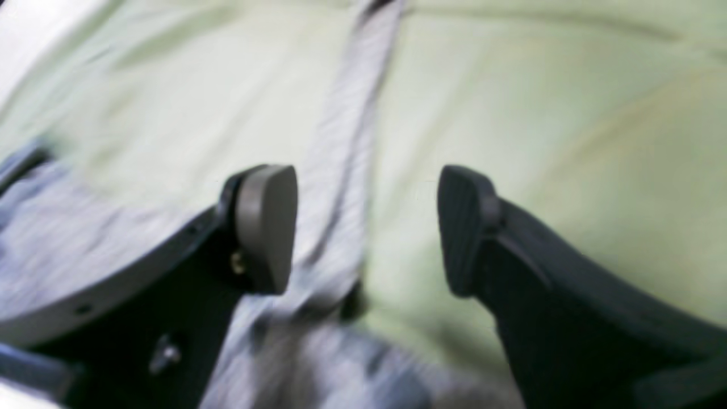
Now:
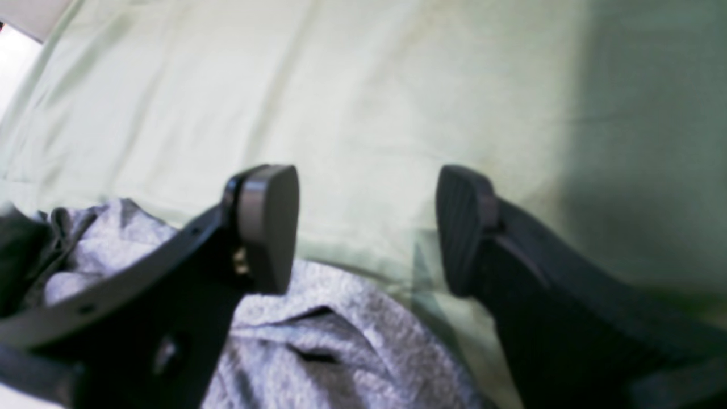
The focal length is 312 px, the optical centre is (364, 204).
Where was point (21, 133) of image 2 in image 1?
[63, 93]
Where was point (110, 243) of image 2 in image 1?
hidden
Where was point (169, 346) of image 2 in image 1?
on the gripper
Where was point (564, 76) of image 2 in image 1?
out of view
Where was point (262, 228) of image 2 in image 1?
on the gripper
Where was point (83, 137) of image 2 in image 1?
[153, 123]
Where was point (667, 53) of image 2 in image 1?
out of view
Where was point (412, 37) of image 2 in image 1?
[593, 134]
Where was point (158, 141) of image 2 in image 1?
[258, 156]
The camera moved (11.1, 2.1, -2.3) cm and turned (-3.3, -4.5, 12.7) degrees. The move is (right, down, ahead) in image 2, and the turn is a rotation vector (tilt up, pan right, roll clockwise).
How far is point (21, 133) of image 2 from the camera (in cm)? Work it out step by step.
In image 1: (63, 93)
Lens distortion: too large to triangulate
Estimated depth ~ 41.2 cm
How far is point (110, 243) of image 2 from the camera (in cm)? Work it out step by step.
In image 1: hidden, so can't triangulate
Estimated depth ~ 22.3 cm
